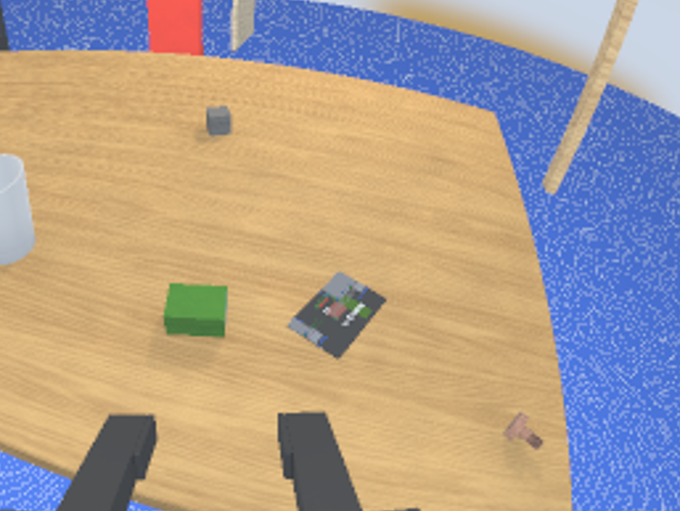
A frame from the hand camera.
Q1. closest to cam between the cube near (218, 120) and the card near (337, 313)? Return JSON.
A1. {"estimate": "card"}

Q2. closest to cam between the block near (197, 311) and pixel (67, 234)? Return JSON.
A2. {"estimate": "block near (197, 311)"}

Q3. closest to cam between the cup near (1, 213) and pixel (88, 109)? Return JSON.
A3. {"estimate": "cup near (1, 213)"}

